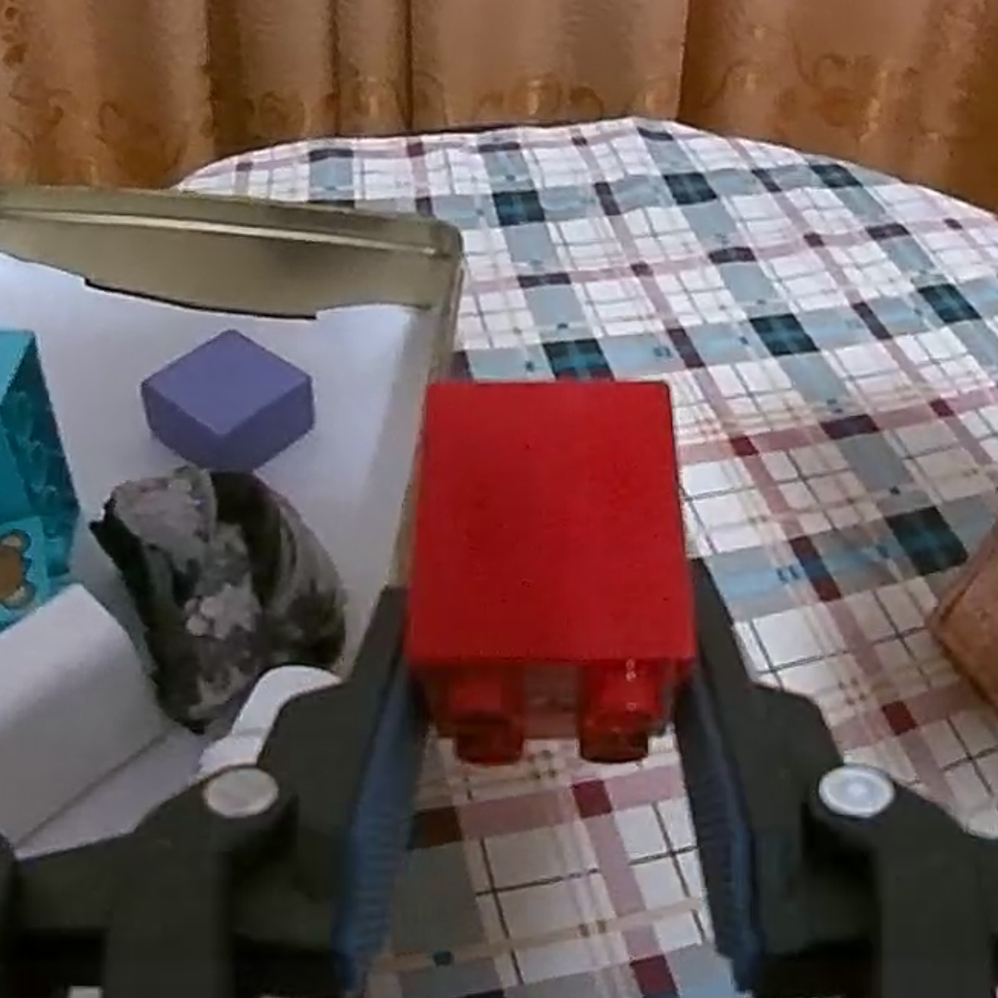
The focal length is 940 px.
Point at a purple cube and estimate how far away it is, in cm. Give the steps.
Location: (228, 392)
Edges: (164, 446), (295, 365)
Size in the image = sqrt((295 - 164)**2 + (446 - 365)**2) = 154 px
Real size ~ 4.6 cm
Distance from the camera = focal length * real size / size in the image = 940 * 4.6 / 154 = 28.1 cm
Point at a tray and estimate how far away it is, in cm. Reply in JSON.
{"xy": [210, 239], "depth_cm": 30.8}
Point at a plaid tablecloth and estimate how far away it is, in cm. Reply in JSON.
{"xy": [821, 376], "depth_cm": 33.1}
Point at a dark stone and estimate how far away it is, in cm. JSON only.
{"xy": [217, 583], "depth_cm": 18.9}
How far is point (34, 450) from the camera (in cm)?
20.9
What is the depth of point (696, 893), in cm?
18.1
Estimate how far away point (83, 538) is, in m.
0.23
